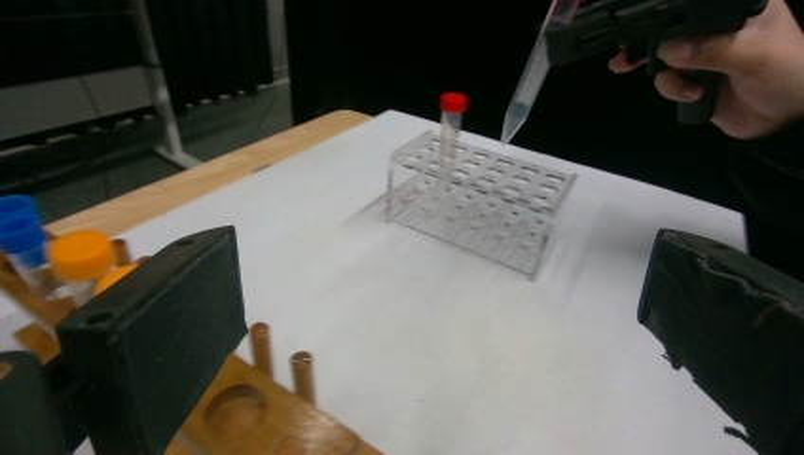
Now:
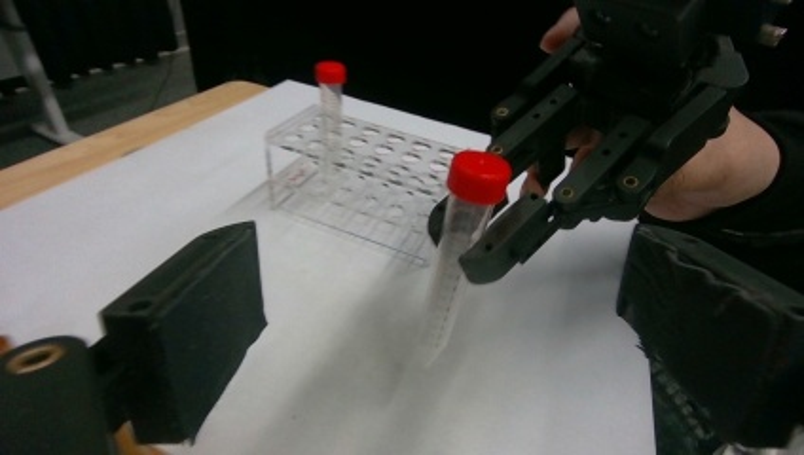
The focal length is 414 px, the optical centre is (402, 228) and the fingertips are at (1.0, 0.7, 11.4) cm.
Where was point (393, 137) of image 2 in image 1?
[502, 162]
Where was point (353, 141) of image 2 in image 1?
[466, 163]
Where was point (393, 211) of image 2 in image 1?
[501, 227]
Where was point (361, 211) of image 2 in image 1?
[470, 226]
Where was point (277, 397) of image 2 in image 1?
[404, 382]
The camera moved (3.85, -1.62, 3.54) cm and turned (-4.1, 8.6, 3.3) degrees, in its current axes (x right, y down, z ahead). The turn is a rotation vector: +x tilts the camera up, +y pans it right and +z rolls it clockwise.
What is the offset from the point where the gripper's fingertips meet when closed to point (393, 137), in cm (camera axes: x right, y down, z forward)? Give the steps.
In image 1: (502, 162)
Lens distortion: small
Corrected for the turn = (502, 162) rotated by (4.1, -8.6, -3.3) degrees = (434, 129)
Parallax in x = 434 - 393 = 41 px
Pixels from centre = 434 - 402 = 32 px
Depth = (focal length * move right - pixels from centre * move ahead) / parallax = (414 * 3.85 - 32 * 3.54) / 41 = (1593.9 - 113.28) / 41 = 1480.62 / 41 = 36.1 cm
Right of the camera = (x - centre x) * depth / focal length = (393 - 402) * 36.1 / 414 = -0.8 cm
Down from the camera = (y - centre y) * depth / focal length = (137 - 228) * 36.1 / 414 = -7.9 cm
From the fingertips = (right, down, depth) - fingertips = (-0.8, -7.9, 36.1) - (1.0, 0.7, 11.4) = (-1.8, -8.6, 24.7) cm
Between the fingers? no
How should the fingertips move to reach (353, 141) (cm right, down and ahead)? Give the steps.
In image 1: (466, 163)
Lens distortion: small
Corrected for the turn = (466, 163) rotated by (4.1, -8.6, -3.3) degrees = (399, 131)
Parallax in x = 399 - 353 = 46 px
Pixels from centre = 399 - 402 = -3 px
Depth = (focal length * move right - pixels from centre * move ahead) / parallax = (414 * 3.85 - (-3) * 3.54) / 46 = (1593.9 - (-10.62)) / 46 = 1604.52 / 46 = 34.9 cm
Right of the camera = (x - centre x) * depth / focal length = (353 - 402) * 34.9 / 414 = -4.1 cm
Down from the camera = (y - centre y) * depth / focal length = (141 - 228) * 34.9 / 414 = -7.3 cm
From the fingertips = (right, down, depth) - fingertips = (-4.1, -7.3, 34.9) - (1.0, 0.7, 11.4) = (-5.1, -8.0, 23.5) cm
Between the fingers? no
